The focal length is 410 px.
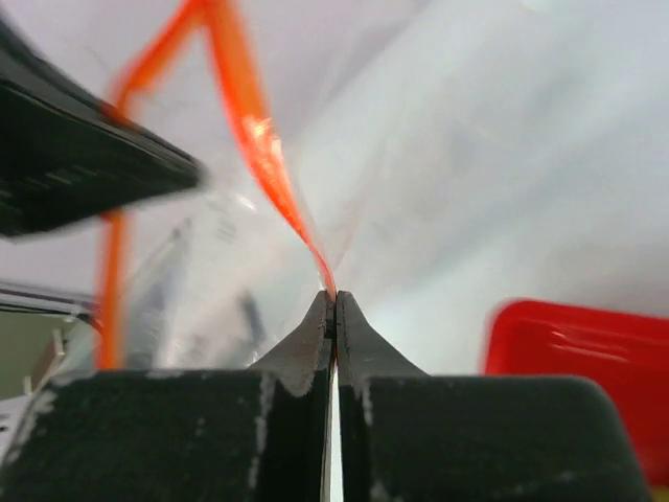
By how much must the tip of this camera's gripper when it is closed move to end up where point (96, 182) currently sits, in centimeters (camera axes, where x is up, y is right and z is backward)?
(4.9, -11.0, -3.6)

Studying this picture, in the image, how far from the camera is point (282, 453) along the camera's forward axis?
0.040 m

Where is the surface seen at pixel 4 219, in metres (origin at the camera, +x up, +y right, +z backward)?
(0.015, -0.145, -0.175)

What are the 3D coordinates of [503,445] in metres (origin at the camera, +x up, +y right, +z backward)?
(-0.015, 0.013, -0.031)

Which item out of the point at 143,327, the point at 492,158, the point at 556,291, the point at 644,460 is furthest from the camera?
the point at 143,327

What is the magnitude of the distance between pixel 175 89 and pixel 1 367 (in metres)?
0.830

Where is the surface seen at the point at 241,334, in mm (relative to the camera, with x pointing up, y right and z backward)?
(-98, -119, -500)

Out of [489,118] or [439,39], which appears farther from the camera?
[439,39]

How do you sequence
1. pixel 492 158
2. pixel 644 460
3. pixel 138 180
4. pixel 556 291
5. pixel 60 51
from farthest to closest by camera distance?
pixel 60 51 > pixel 492 158 > pixel 556 291 > pixel 644 460 > pixel 138 180

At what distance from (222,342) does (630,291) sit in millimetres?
432

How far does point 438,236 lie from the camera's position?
372mm

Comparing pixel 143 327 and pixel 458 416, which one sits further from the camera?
pixel 143 327

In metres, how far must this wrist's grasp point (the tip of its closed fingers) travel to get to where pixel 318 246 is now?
0.313

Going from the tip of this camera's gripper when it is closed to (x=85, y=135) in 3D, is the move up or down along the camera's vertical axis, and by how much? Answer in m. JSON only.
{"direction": "up", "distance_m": 0.067}

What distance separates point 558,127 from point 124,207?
12.77 inches

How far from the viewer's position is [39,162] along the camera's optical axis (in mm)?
169

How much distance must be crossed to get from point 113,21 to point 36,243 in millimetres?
347

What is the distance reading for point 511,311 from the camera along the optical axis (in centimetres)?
24.2

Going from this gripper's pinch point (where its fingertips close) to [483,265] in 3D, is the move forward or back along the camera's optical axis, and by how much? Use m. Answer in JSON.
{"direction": "forward", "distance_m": 0.190}

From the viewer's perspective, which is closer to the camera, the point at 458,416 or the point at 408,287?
the point at 458,416

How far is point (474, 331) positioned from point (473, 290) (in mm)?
34

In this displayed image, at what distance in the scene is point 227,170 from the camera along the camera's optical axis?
1.965 ft

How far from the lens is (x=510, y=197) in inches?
13.42

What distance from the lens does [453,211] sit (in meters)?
0.370

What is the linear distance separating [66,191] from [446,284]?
282 mm

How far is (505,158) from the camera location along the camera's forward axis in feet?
1.157

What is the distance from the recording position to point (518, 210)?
0.334m
